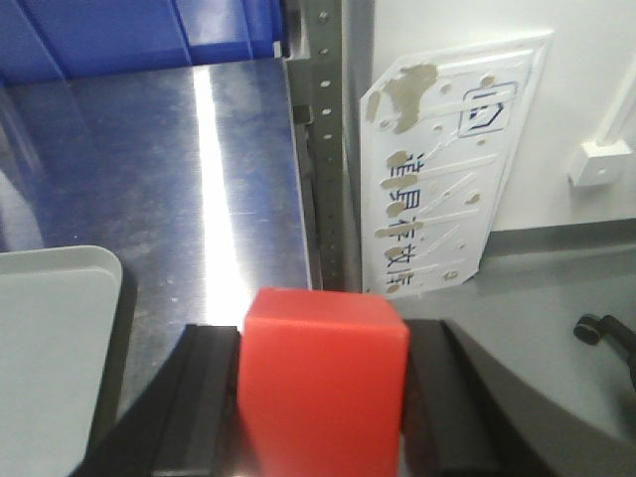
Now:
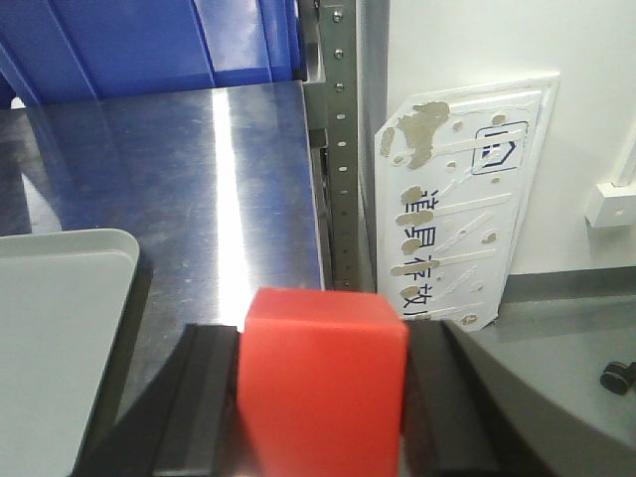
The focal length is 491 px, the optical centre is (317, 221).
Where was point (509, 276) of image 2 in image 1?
[490, 233]
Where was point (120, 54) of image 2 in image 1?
[87, 31]
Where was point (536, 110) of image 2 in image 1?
[526, 71]
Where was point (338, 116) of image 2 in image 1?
[322, 84]
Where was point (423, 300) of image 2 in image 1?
[407, 259]
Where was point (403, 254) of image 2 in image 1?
[388, 217]
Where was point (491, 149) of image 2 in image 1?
[478, 111]
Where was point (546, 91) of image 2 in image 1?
[537, 51]
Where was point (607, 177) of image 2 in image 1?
[592, 137]
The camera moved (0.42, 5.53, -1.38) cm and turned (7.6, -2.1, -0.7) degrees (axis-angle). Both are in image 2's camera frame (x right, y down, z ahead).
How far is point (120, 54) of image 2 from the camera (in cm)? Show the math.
In image 1: (87, 31)
Lens distortion: small
With the camera's turn undone = (87, 31) rotated by (-7.6, 2.1, 0.7) degrees = (119, 102)
Parallax in y = 102 − 54 = 48 px
Pixels from centre = 102 − 221 = -119 px
Depth = (focal length × move down − pixels from centre × move ahead) / parallax = (491 × 5.53 − (-119) × (-1.38)) / 48 = (2715.23 − 164.22) / 48 = 2551.01 / 48 = 53.1 cm
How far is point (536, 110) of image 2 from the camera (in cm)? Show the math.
In image 1: (526, 71)
Lens distortion: small
With the camera's turn undone = (526, 71) rotated by (-7.6, 2.1, 0.7) degrees = (542, 141)
Parallax in y = 141 − 110 = 31 px
Pixels from centre = 141 − 221 = -80 px
Depth = (focal length × move down − pixels from centre × move ahead) / parallax = (491 × 5.53 − (-80) × (-1.38)) / 31 = (2715.23 − 110.4) / 31 = 2604.83 / 31 = 84.0 cm
